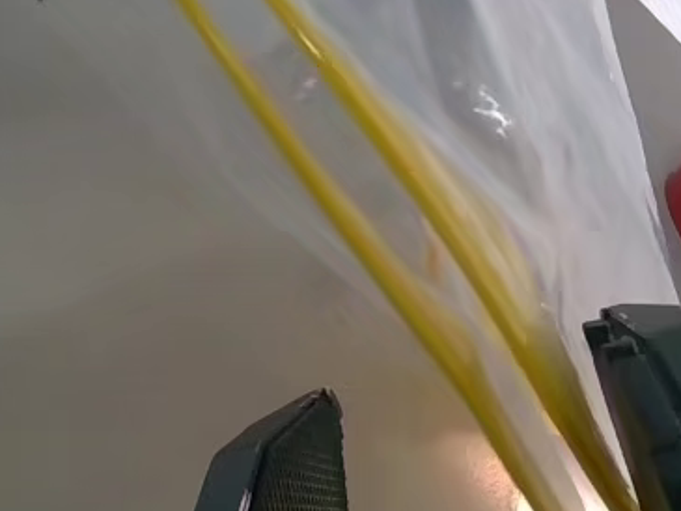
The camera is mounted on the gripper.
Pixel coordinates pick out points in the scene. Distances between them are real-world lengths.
**what is distance between the spot at pixel 676,461 and the spot at pixel 217,500**
About 0.045 m

**Please determine how far apart the spot at pixel 659,398 and the spot at pixel 678,444 are.**
About 0.006 m

**Guess how far the spot at pixel 202,506 is from the lens.**
About 0.075 m

**What distance is the spot at pixel 659,398 from the camera at?**
About 0.068 m

**From this vantage point, how far off is the spot at pixel 678,444?**
About 0.063 m

**Guess how far the spot at pixel 676,461 is from the lens.**
About 0.062 m

